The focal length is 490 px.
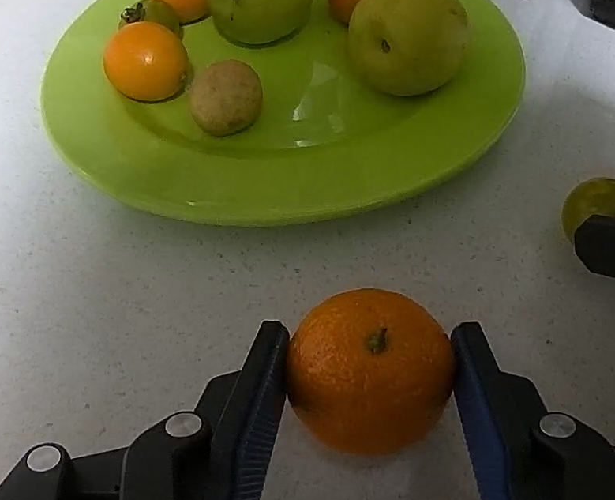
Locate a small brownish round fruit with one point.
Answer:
(225,96)

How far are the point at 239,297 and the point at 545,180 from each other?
125 mm

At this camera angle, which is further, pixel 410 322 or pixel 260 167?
pixel 260 167

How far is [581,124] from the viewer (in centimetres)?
19.4

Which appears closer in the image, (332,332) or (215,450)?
(215,450)

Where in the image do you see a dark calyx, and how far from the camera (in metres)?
[133,13], 0.194 metres

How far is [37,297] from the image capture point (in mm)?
152

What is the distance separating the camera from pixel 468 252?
0.520 ft

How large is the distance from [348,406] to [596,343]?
9.3 cm

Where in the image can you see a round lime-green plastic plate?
(454, 148)

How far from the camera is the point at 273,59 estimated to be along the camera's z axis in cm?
21.1

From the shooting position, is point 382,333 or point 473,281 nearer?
point 382,333

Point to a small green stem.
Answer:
[379,341]

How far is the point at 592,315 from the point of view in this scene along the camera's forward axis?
143 millimetres

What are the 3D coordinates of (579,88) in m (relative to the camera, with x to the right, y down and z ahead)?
(0.136, -0.081, 0.209)

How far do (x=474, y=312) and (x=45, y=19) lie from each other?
302mm

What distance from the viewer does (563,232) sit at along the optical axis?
16.1cm

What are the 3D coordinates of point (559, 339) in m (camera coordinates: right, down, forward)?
(0.080, 0.030, 0.139)

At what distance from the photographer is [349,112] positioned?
19.0cm

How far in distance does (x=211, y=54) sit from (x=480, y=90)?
12.5 centimetres

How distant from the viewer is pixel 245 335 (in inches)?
5.72
